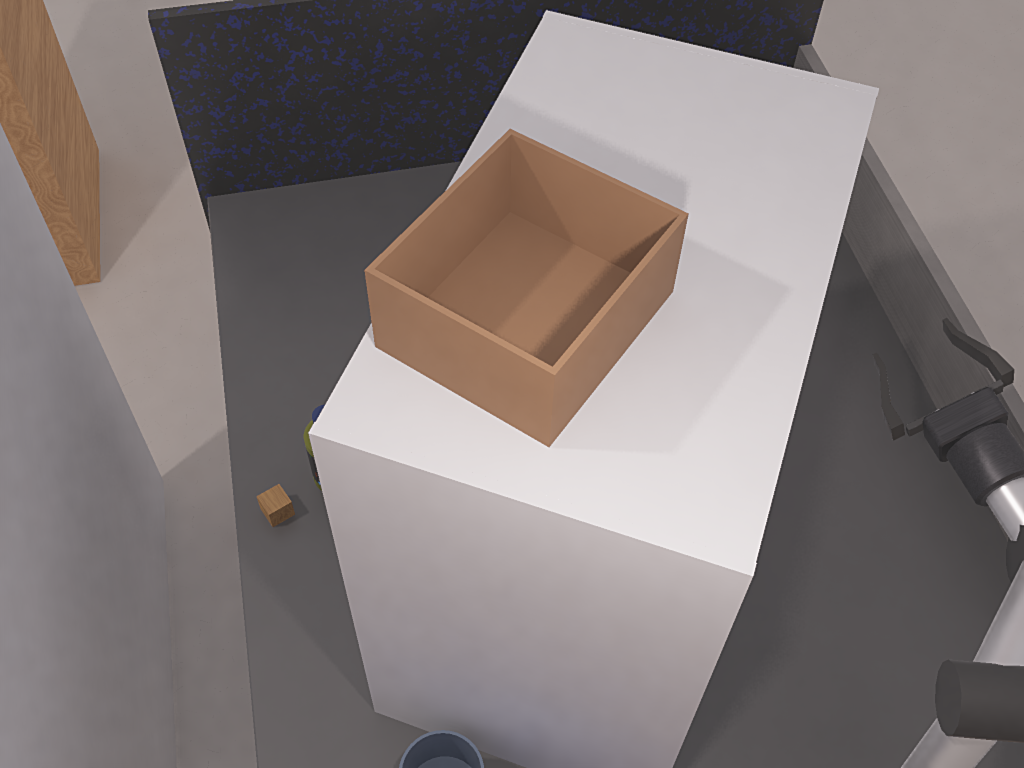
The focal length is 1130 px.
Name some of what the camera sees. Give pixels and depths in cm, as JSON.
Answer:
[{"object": "cube", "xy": [275, 505], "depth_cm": 134.3}]

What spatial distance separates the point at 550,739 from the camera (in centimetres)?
110.0

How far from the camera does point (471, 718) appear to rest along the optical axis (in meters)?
1.134

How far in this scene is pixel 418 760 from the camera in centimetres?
117.5

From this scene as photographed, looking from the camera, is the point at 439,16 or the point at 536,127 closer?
the point at 536,127

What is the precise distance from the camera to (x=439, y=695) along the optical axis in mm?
1113

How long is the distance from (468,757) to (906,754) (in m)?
0.471

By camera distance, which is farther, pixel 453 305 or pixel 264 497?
pixel 264 497

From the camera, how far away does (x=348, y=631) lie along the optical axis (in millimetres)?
1283

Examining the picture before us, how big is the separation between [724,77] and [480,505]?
48.0 cm

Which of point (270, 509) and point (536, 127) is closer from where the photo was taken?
point (536, 127)

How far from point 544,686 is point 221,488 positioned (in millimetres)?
1425

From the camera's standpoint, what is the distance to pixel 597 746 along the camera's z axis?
42.10 inches

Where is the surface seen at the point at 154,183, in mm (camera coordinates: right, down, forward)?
(-885, -497, 2788)

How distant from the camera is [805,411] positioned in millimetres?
1472

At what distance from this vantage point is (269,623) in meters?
1.288

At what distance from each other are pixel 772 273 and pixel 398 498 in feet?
1.105

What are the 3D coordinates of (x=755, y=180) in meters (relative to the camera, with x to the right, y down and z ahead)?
(0.203, -0.169, 0.936)
